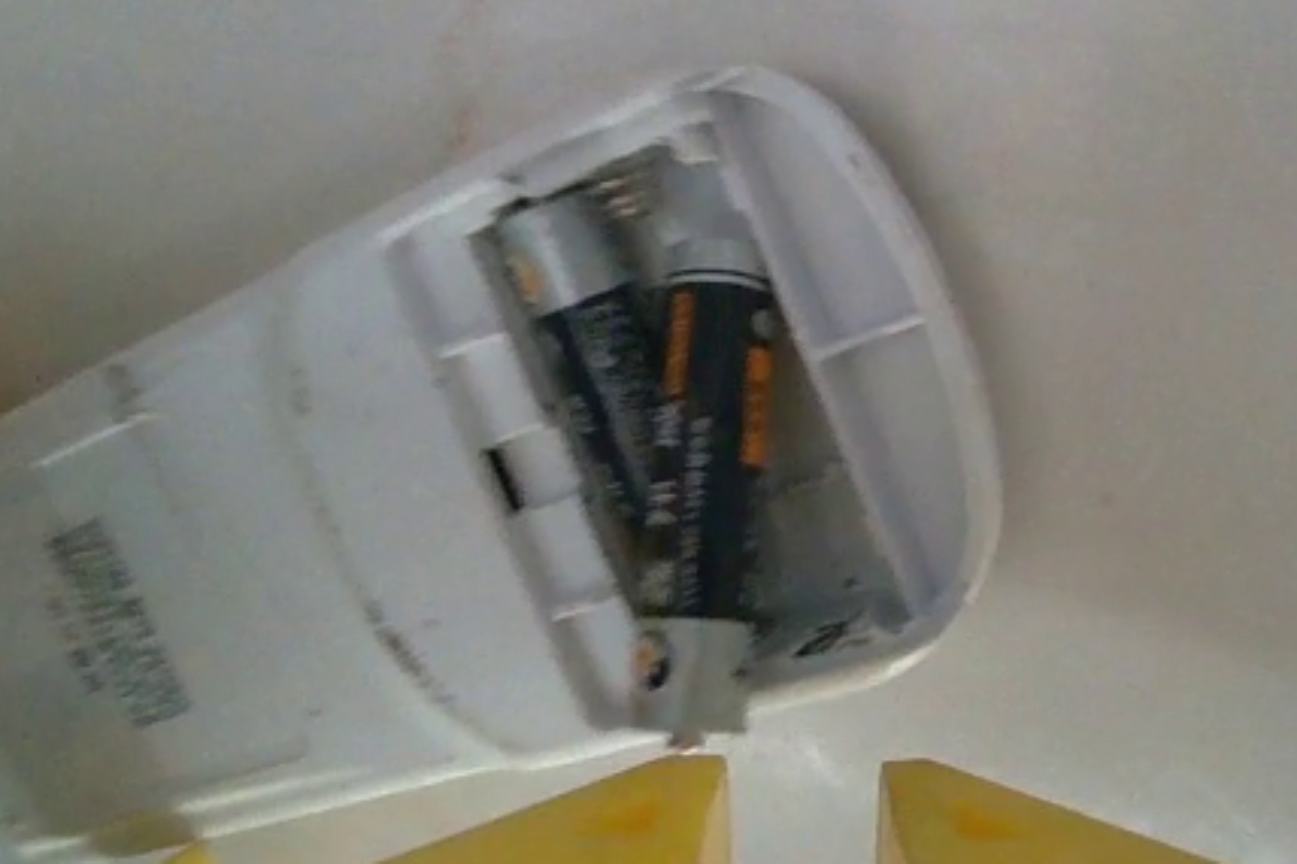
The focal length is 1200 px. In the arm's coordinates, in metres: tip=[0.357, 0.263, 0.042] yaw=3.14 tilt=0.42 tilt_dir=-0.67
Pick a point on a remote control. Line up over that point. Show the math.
Remote control: pixel (219, 571)
Where the gripper would land: (893, 674)
Error right in the image ≈ -0.068 m
Error up in the image ≈ 0.008 m
Image right, in the arm's axes = (cos(yaw), sin(yaw)) = (cos(3.14), sin(3.14)) = (-1.000, 0.002)
Image up, in the arm's axes = (-sin(yaw), cos(yaw)) = (-0.002, -1.000)
Move = error right × image right + error up × image up = -0.068 × (-1.000, 0.002) + 0.008 × (-0.002, -1.000) = (0.068, -0.008) m
Goal = tip + move = (0.357, 0.263) + (0.068, -0.008) = (0.425, 0.255) m
Distance to move = √(0.068² + (-0.008)²) = 0.068 m
Lined up already (within 0.02 m)? 0.068 ≥ 0.02, so no
